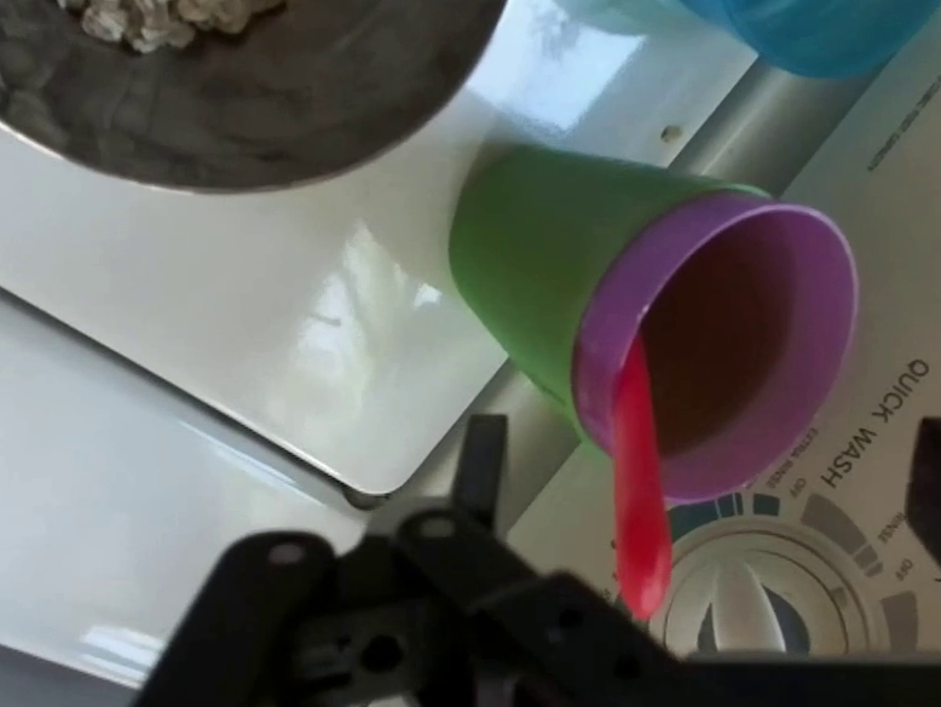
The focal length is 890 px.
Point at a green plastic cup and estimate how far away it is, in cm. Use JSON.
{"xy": [542, 241], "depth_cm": 22.3}
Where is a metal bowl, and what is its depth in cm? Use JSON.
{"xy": [270, 125], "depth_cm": 18.5}
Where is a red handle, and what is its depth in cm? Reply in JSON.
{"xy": [644, 506], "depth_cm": 15.1}
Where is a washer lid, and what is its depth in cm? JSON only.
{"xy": [209, 325], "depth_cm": 24.8}
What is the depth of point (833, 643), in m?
0.256
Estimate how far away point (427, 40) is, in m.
0.193
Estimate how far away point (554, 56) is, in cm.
26.4
